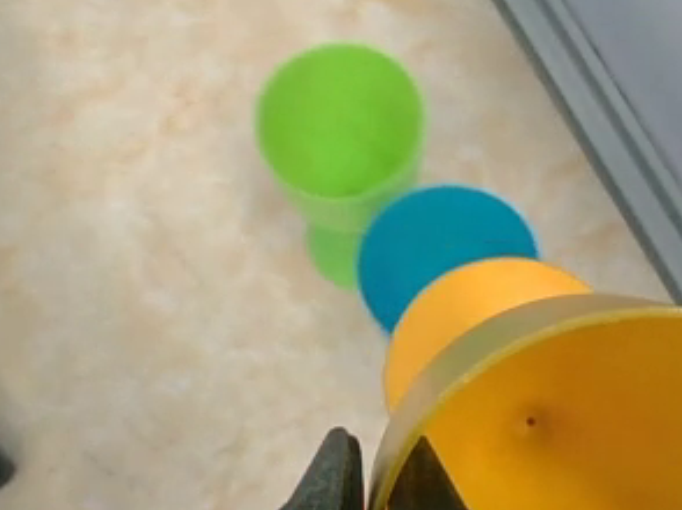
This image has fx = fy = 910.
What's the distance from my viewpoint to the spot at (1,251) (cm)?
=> approximately 62.6 centimeters
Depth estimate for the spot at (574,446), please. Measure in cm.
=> approximately 18.1 centimeters
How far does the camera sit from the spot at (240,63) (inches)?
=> approximately 25.7 inches
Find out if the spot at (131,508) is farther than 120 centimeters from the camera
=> no
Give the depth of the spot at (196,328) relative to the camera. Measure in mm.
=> approximately 595 millimeters
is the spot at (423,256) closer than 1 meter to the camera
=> yes
